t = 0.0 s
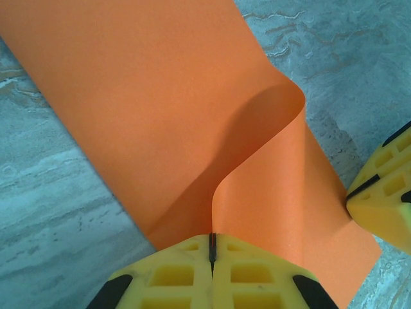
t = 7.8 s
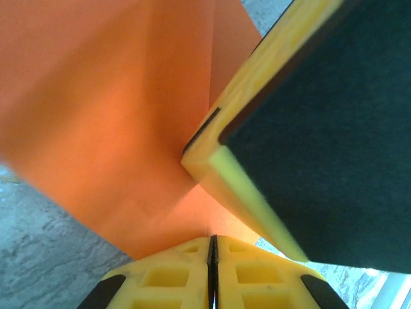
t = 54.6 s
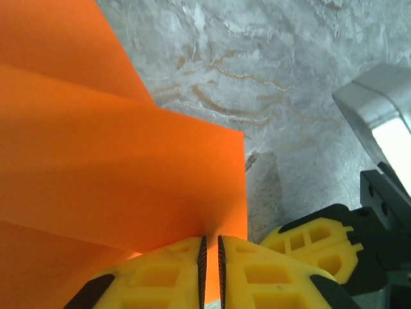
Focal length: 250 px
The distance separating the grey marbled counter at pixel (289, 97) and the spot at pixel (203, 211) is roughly 93 millimeters.
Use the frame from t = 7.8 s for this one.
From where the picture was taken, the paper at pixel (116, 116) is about 79 millimeters away.
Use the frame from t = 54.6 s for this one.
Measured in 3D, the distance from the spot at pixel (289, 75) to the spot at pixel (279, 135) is 34 millimeters.
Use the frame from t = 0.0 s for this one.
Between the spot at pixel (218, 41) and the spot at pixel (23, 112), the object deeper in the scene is the spot at pixel (218, 41).
